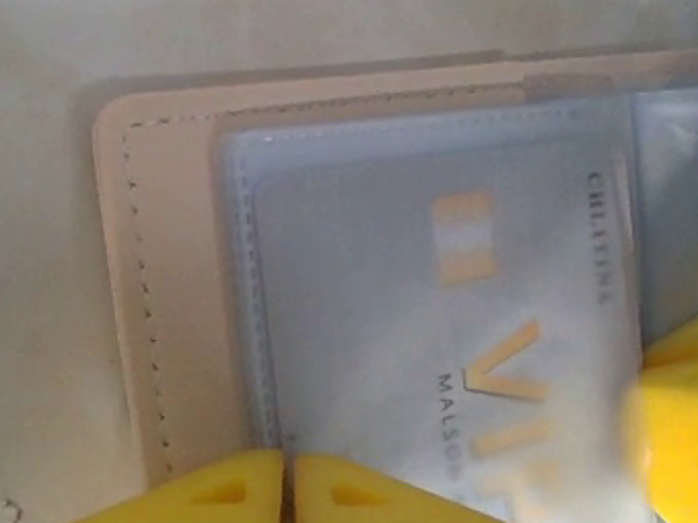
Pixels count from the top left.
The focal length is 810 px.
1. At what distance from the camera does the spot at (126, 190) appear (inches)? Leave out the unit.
3.6
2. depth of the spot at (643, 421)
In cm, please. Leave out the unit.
12.2
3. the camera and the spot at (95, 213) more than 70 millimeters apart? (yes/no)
Yes.
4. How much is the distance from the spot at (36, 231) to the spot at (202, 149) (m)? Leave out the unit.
0.021
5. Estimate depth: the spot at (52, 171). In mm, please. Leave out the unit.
88
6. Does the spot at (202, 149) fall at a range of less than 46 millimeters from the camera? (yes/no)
No.
